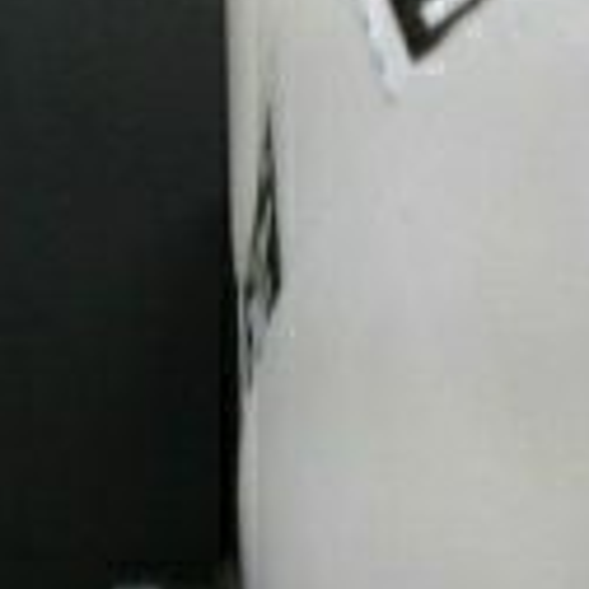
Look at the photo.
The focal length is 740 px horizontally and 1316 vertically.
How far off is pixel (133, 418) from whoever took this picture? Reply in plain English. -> From where the picture was taken, pixel (133, 418) is about 5.4 in away.
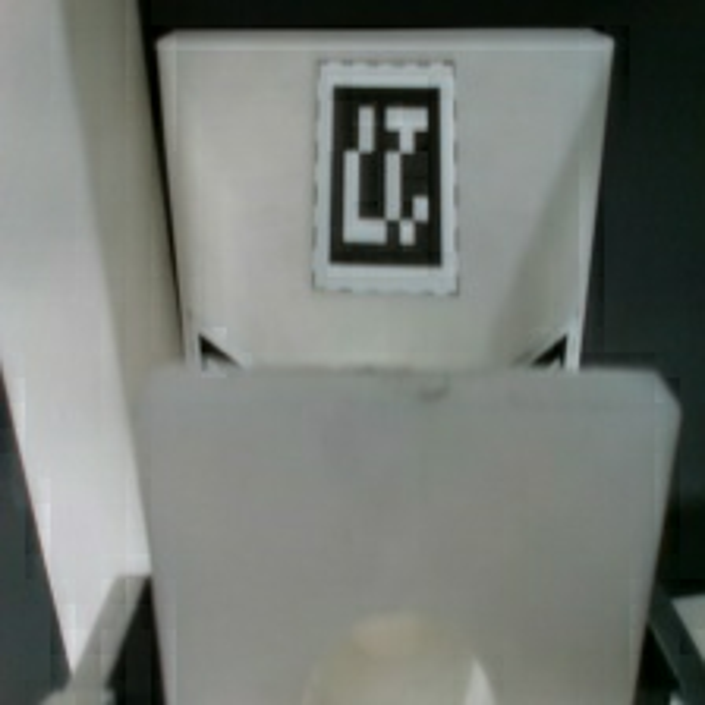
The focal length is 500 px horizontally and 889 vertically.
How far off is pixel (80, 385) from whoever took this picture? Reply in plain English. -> From where the picture was taken, pixel (80, 385) is about 3.3 in away.
